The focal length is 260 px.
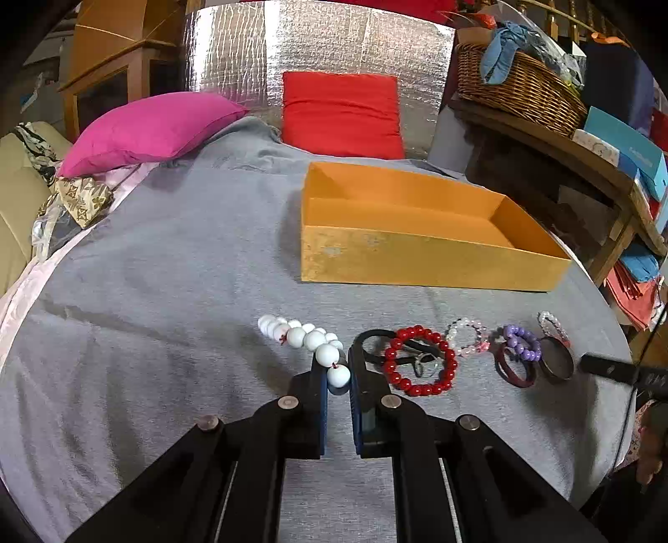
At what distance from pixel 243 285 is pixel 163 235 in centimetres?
16.8

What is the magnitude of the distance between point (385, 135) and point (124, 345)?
0.831 metres

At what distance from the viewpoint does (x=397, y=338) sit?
7.39 inches

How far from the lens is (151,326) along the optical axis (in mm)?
190

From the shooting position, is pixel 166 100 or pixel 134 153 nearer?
pixel 134 153

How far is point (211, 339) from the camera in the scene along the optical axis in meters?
0.193

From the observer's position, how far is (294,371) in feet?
0.600

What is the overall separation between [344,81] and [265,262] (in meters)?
0.796

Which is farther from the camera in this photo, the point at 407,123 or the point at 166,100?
the point at 407,123

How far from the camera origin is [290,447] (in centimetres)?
6.2

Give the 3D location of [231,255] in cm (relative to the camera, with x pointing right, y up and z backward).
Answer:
(-11.7, 3.6, -27.2)

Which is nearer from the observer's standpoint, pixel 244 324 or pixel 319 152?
pixel 244 324

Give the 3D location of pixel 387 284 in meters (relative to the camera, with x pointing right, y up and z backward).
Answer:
(0.054, 0.003, -0.253)

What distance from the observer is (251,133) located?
51.5 centimetres

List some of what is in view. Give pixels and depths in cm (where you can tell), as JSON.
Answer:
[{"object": "red cushion", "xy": [342, 113], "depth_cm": 67.9}, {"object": "grey cloth", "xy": [167, 272], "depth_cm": 24.2}, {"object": "red bead bracelet", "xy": [420, 364]}, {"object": "orange box", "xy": [418, 259], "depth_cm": 23.2}, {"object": "dark bangle", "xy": [555, 361]}, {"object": "white bead bracelet", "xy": [311, 341]}]

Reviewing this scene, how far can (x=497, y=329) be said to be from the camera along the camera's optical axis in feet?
0.732

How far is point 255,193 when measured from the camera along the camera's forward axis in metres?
0.391
